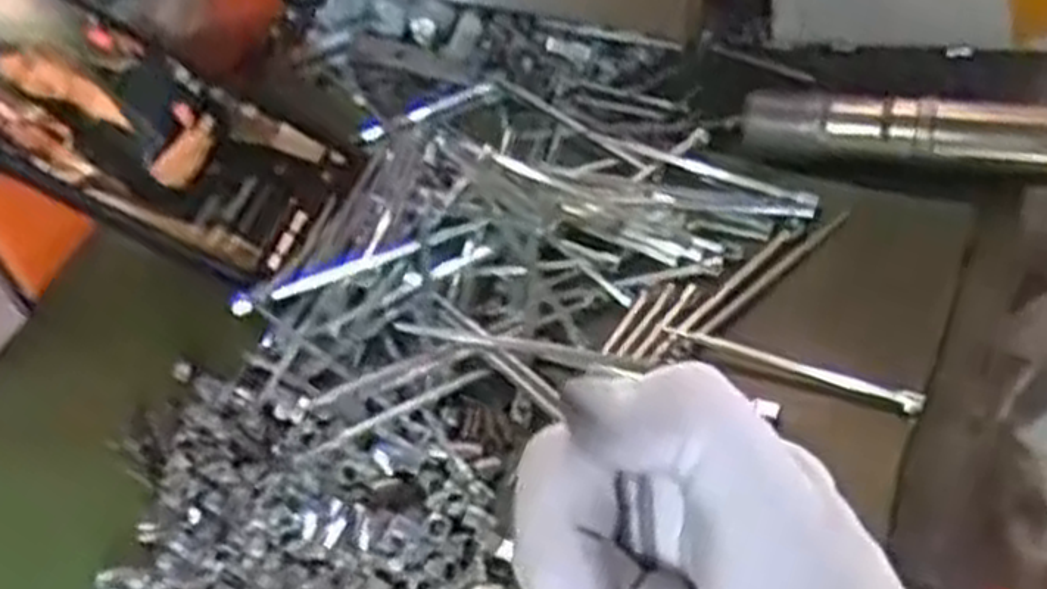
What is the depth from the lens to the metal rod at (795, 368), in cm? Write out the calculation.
Edge pixels: (664, 330), (924, 405)
Actual span across the line of sight ≈ 8.7 cm
Span in pixels = √((924 - 664)² + (405 - 330)²) = 271 px
Focal length ≈ 1160 px
Distance = focal length · actual span / span in pixels = 1160 · 8.7 / 271 = 37.2 cm
